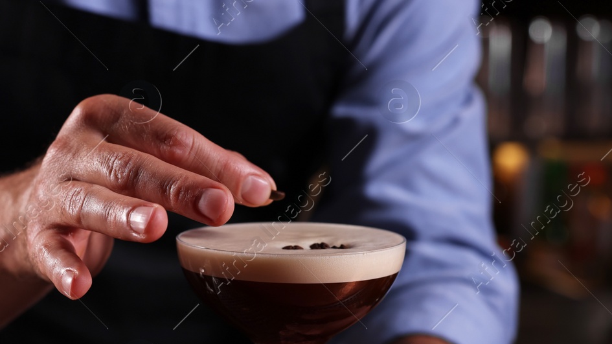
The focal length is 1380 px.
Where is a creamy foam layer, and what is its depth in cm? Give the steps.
Pixel: (290, 265)
Edge pixels: (176, 249), (404, 253)
Size in pixels = sqrt((404 - 176)**2 + (253 - 249)**2) = 228 px
Real size ~ 9.0 cm
Distance = focal length * real size / size in pixels = 1380 * 9.0 / 228 = 54.5 cm
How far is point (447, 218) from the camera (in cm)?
81.2
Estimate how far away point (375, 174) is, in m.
0.825
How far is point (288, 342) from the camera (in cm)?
56.4
